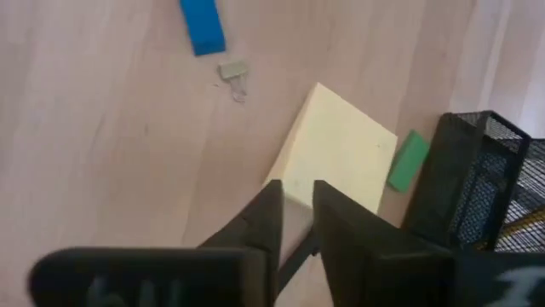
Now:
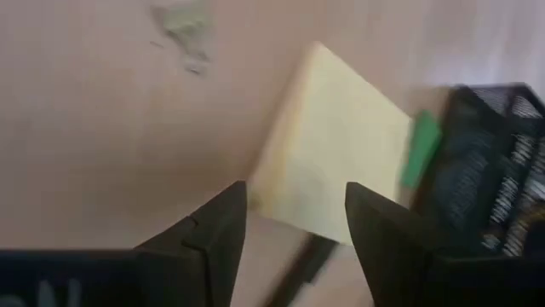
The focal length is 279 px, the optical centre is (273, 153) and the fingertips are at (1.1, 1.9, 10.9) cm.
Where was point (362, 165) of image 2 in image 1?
[352, 168]
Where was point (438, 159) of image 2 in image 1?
[425, 168]
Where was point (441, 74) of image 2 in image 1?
[428, 104]
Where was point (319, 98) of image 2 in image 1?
[320, 119]
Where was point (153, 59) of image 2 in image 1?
[215, 94]
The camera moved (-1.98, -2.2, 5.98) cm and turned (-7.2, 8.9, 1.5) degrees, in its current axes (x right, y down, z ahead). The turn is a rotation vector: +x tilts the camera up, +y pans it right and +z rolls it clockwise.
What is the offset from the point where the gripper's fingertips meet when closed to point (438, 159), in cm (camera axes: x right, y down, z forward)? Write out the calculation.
In image 1: (425, 168)
Lens distortion: small
Without the rotation = (425, 168) rotated by (7.2, -8.9, -1.5) degrees = (373, 130)
Shift in x = 373 − 438 = -65 px
Pixels from centre = 373 − 273 = 100 px
Depth = (focal length × move right − pixels from centre × move ahead) ÷ shift = (279 × (-1.98) − 100 × 5.98) ÷ (-65) = (-552.42 − 598) ÷ (-65) = -1150.42 ÷ (-65) = 17.7 cm
Right of the camera = (x − centre x) × depth ÷ focal length = (438 − 273) × 17.7 ÷ 279 = 10.5 cm
Down from the camera = (y − centre y) × depth ÷ focal length = (159 − 153) × 17.7 ÷ 279 = 0.4 cm
Offset = (right, down, depth) − fingertips = (10.5, 0.4, 17.7) − (1.1, 1.9, 10.9) = (9.4, -1.5, 6.8) cm
If I closed now, would that point be between the fingertips? no
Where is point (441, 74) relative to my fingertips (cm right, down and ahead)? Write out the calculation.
In image 1: (428, 104)
Lens distortion: small
Without the rotation = (428, 104) rotated by (7.2, -8.9, -1.5) degrees = (377, 68)
Shift in x = 377 − 441 = -64 px
Pixels from centre = 377 − 273 = 104 px
Depth = (focal length × move right − pixels from centre × move ahead) ÷ shift = (279 × (-1.98) − 104 × 5.98) ÷ (-64) = (-552.42 − 621.92) ÷ (-64) = -1174.34 ÷ (-64) = 18.3 cm
Right of the camera ≈ 11.2 cm
Down from the camera ≈ -5.2 cm
Offset = (right, down, depth) − fingertips = (11.2, -5.2, 18.3) − (1.1, 1.9, 10.9) = (10.1, -7.1, 7.4) cm
If I closed now, would that point be between the fingertips? no
